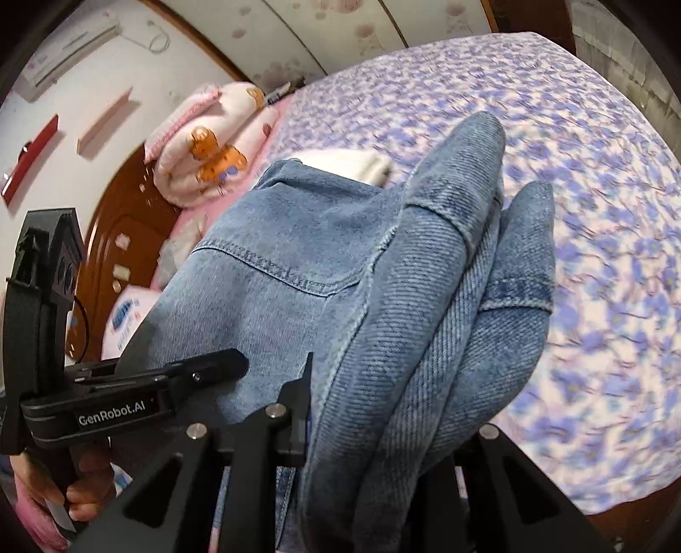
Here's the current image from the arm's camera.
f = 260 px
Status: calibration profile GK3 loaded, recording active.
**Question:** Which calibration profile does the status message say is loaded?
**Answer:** GK3

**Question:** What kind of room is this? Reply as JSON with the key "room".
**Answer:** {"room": "bedroom"}

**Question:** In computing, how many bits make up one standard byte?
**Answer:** Eight bits

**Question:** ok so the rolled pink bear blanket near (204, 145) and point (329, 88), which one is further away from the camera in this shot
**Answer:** point (329, 88)

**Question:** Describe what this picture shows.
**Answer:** A black gripper device holds up a folded blue denim garment in front of a bed with a floral cover.

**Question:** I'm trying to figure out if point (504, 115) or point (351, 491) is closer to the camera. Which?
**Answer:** point (351, 491)

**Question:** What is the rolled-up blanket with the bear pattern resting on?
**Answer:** The bed

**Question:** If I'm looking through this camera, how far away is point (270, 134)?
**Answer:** 109.7 centimeters

